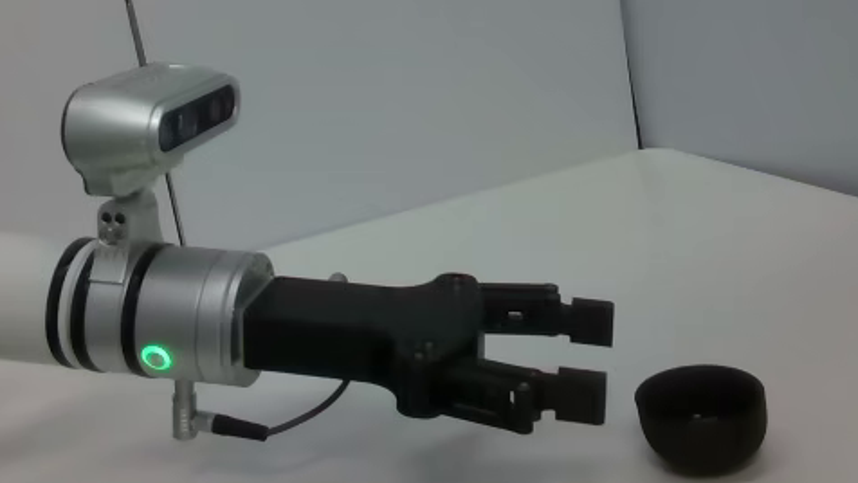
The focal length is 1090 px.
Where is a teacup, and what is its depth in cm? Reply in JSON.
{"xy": [700, 419], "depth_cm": 42.8}
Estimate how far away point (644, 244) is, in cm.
70.9
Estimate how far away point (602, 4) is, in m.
0.914
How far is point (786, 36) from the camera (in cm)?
76.2
